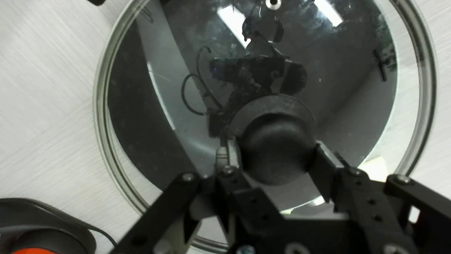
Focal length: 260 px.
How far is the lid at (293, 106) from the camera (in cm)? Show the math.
Physical size ≈ 25.8 cm
Edge pixels: (94, 106), (433, 106)
Size in the image = 433 − 94 = 339 px
Depth = focal length × physical size ÷ size in the image = 260 × 25.8 ÷ 339 = 19.8 cm
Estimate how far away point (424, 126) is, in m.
0.201
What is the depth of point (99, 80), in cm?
19.3
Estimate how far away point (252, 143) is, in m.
0.154
